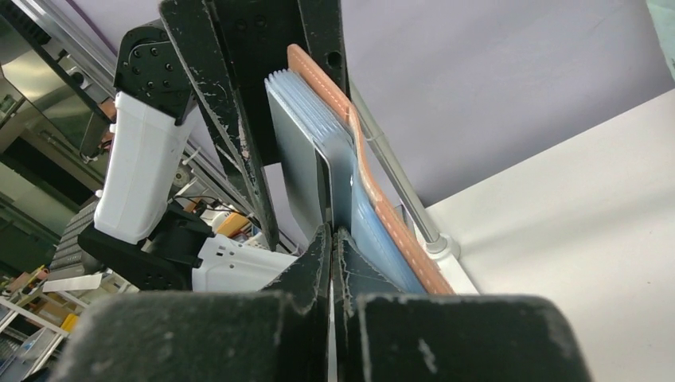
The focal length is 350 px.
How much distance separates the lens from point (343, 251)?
10.9 centimetres

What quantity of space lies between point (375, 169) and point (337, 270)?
62.0 cm

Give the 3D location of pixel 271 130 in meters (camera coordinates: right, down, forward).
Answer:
(-0.037, -0.036, 0.200)

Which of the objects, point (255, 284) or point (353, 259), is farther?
point (255, 284)

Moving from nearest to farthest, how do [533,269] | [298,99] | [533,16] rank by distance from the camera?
[298,99]
[533,269]
[533,16]

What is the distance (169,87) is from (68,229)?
68.9 centimetres

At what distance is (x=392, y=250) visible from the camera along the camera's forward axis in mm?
117

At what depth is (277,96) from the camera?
0.137 meters

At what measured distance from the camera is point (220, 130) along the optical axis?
0.163 metres

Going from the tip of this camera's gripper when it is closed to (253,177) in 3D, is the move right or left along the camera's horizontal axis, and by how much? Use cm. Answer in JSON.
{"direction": "left", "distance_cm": 3.6}

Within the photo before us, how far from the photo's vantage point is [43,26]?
55.8 cm

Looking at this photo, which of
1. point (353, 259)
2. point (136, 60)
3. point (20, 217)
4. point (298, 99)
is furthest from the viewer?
point (20, 217)

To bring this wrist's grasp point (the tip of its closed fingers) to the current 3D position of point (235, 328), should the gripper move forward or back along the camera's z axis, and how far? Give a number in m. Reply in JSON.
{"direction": "back", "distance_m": 0.117}

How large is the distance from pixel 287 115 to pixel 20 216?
5298 millimetres

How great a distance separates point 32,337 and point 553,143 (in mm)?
3903

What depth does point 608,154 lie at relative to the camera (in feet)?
1.717

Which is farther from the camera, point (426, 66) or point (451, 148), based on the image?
point (451, 148)

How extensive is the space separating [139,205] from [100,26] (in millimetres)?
423

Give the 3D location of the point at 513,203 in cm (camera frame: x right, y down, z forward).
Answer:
(29.5, 1.8, 56.9)

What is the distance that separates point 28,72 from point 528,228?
0.806 m

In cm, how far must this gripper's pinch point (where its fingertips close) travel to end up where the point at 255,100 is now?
8.8

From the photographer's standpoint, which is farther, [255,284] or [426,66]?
[426,66]

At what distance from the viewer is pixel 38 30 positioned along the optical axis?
0.556 m

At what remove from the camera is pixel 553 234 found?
0.486 m

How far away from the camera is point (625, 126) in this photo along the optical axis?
542 millimetres

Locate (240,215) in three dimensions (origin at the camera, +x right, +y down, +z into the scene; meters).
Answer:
(-0.210, 0.051, 0.762)

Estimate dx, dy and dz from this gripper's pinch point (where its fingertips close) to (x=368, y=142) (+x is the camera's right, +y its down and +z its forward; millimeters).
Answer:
(46, -83, 314)
